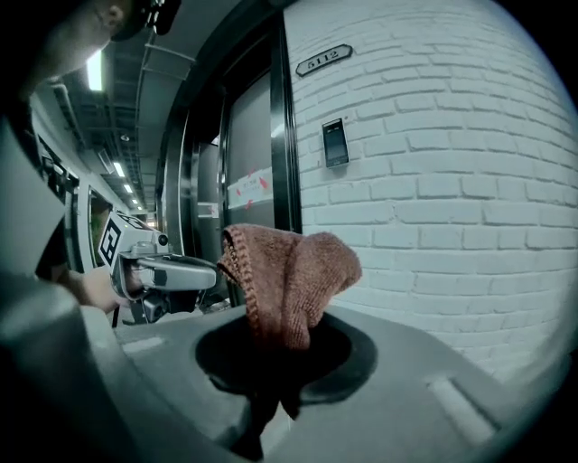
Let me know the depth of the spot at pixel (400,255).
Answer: 30.8 cm.
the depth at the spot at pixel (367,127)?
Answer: 31.7 cm.
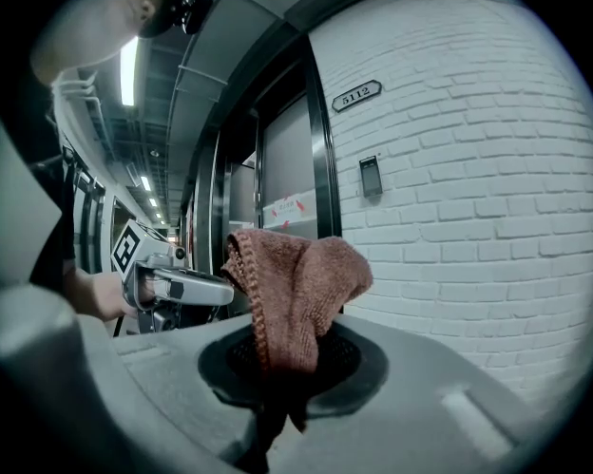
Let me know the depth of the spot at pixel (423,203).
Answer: 37.3 cm.
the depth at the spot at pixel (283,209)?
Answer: 113.8 cm.
